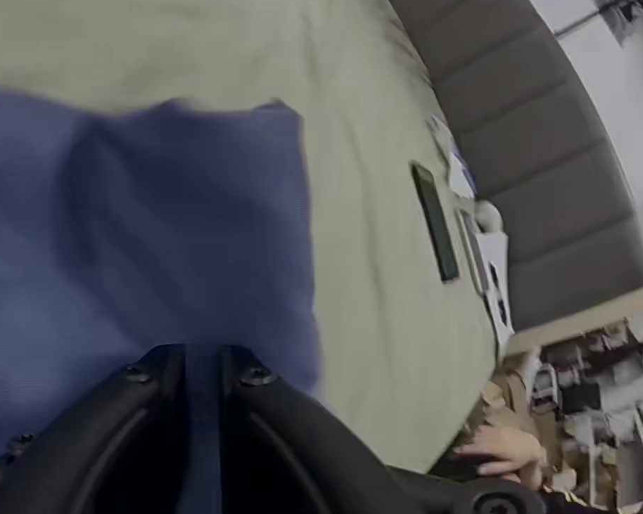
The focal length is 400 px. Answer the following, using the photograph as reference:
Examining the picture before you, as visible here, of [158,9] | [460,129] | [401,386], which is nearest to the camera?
[158,9]

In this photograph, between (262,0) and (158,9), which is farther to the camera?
(262,0)

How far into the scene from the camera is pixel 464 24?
89.4cm

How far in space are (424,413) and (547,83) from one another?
80.6 cm

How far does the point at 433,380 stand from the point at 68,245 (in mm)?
379

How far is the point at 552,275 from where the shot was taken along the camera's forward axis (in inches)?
32.78

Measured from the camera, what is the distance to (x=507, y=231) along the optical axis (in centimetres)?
87.8

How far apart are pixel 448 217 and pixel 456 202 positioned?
3.73 inches

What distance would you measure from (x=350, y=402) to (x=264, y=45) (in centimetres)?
28.4

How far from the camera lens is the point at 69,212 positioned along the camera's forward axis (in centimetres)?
11.2

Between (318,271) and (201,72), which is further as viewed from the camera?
(318,271)

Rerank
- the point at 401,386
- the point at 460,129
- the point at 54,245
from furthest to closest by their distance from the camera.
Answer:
1. the point at 460,129
2. the point at 401,386
3. the point at 54,245

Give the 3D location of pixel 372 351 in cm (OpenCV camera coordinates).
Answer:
(4.1, 7.3, 30.9)

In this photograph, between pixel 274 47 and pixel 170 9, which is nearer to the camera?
pixel 170 9

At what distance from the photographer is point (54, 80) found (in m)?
0.130

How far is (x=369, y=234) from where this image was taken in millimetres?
357

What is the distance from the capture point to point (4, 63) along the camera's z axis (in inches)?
4.34

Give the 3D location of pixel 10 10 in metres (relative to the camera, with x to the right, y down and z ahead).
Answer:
(-0.133, -0.107, 0.113)

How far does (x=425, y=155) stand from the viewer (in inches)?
24.62

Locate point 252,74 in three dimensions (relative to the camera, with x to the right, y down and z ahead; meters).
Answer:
(-0.046, -0.133, 0.267)

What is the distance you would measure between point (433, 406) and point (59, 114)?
0.405 metres

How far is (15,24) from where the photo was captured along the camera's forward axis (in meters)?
0.116

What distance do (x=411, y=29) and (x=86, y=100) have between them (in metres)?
1.053
